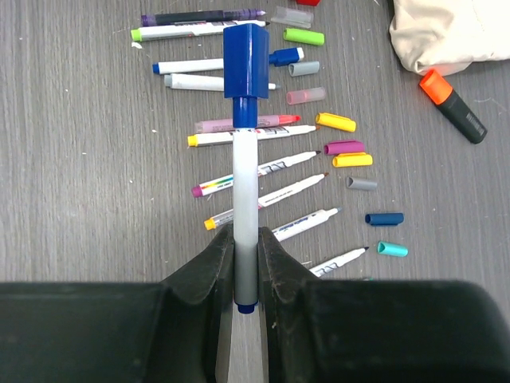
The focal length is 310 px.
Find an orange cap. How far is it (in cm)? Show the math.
Location: (436, 87)
Opposite edges: (425, 75), (446, 98)
Size in the image = sqrt((446 - 425)**2 + (98 - 75)**2) = 31 px
Real size ~ 3.7 cm
Depth = focal length * real size / size in the image = 310 * 3.7 / 31 = 37.0 cm
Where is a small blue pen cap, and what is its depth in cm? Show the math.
Location: (247, 40)
Opposite edges: (246, 24), (246, 127)
Size in the image = 127 - 24 = 103 px
Real size ~ 3.3 cm
Depth = focal length * real size / size in the image = 310 * 3.3 / 103 = 9.9 cm
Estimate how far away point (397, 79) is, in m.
0.358
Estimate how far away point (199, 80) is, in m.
0.286
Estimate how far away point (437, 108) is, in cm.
37.2
